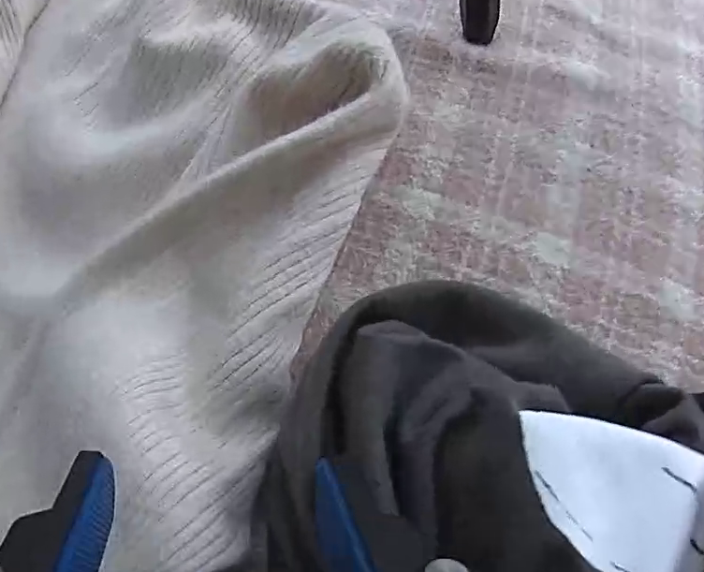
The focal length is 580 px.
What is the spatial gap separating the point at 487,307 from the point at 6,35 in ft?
0.869

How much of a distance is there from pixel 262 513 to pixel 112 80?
202mm

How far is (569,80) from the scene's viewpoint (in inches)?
8.04

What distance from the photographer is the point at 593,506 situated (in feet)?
0.362

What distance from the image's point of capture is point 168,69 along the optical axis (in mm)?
229

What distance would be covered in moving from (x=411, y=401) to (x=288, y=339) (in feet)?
0.153

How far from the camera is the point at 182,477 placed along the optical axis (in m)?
0.137

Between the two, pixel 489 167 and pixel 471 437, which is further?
pixel 489 167

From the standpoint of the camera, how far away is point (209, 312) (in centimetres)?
16.8

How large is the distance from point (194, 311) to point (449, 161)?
10.1cm

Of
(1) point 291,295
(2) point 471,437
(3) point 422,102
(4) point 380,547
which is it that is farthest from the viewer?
(3) point 422,102

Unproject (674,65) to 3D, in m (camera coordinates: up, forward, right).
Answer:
(0.091, 0.202, 0.141)

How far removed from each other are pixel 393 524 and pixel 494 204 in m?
0.127

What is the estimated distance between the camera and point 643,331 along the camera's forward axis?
0.548 ft

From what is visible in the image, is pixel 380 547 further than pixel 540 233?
No

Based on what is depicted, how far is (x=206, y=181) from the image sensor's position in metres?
0.176

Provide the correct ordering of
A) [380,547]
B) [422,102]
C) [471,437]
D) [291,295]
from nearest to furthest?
[380,547], [471,437], [291,295], [422,102]

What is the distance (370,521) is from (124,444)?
0.083m

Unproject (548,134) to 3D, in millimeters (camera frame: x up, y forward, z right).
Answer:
(54, 197, 73)

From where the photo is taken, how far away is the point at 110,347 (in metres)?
0.159

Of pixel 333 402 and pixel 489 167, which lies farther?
pixel 489 167

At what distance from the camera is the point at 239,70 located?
0.219 m

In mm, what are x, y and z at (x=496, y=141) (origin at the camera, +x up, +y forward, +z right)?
(51, 198, 53)
